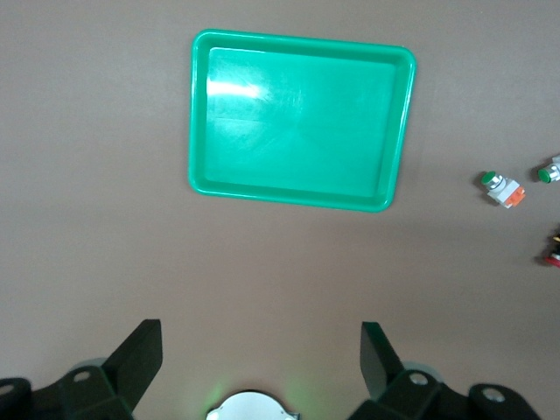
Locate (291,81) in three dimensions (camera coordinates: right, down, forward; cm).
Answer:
(1.4, -20.9, 53.5)

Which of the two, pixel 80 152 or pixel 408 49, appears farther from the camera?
pixel 80 152

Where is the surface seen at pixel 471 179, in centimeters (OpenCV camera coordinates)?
(31.6, -5.7, 56.5)

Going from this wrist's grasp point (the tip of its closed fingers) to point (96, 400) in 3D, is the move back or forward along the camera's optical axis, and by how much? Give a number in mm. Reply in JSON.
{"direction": "back", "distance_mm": 75}

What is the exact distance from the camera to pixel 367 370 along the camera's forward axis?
0.457 ft

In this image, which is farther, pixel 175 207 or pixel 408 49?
pixel 175 207

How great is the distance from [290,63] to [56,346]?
71.1 cm

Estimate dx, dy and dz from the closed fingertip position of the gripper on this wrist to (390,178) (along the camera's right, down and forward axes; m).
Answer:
(0.184, -0.120, 0.382)

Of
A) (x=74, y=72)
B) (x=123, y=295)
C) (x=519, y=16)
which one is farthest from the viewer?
(x=123, y=295)

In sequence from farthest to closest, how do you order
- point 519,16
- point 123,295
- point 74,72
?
point 123,295 > point 74,72 > point 519,16

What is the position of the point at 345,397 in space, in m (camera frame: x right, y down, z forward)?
(0.128, 0.377, 0.691)

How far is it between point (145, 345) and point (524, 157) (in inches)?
24.88

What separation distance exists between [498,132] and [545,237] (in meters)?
0.21

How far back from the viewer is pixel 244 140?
1.847 feet

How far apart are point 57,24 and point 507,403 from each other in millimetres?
692

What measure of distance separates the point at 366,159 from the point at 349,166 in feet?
0.10

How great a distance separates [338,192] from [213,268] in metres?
0.26

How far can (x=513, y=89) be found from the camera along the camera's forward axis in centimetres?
52.5

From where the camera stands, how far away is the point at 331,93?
1.764 feet

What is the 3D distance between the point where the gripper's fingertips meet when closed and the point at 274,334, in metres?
0.52

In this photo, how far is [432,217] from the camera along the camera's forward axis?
0.58 m

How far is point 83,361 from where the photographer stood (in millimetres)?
692

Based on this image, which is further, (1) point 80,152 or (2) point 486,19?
(1) point 80,152

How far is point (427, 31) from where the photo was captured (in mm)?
508

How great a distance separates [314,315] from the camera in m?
0.64

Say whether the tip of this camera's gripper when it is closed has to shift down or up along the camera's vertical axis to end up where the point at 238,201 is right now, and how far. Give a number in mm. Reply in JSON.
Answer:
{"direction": "up", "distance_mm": 83}

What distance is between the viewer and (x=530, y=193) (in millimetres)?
567
